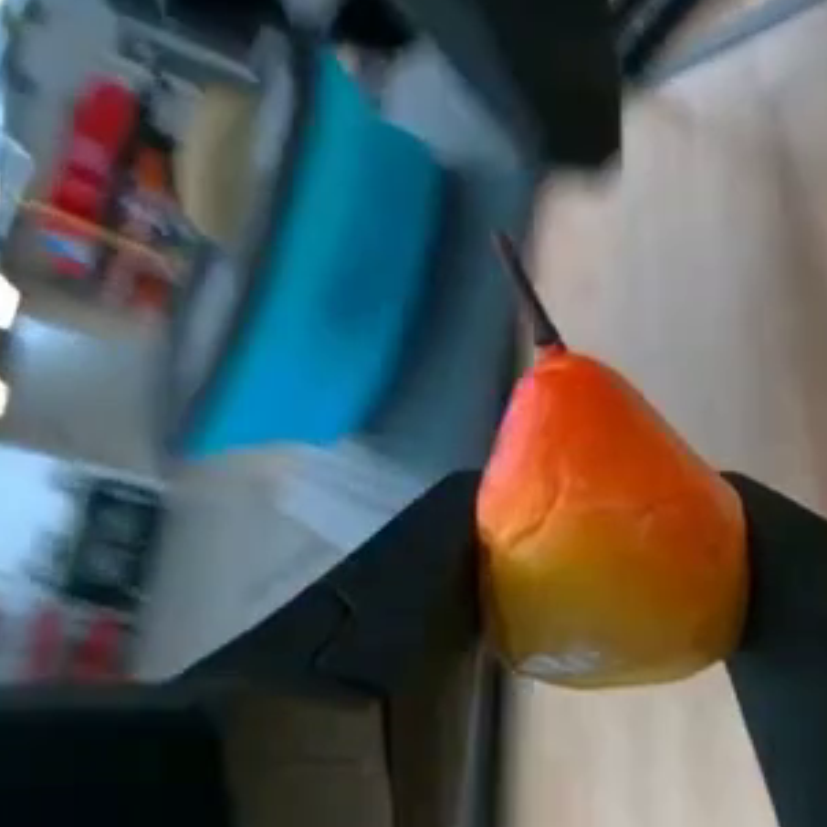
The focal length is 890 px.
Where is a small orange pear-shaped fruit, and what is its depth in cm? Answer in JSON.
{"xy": [609, 535], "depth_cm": 8.0}
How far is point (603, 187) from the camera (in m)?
0.602
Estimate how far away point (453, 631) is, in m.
0.082
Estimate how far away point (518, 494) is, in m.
0.084
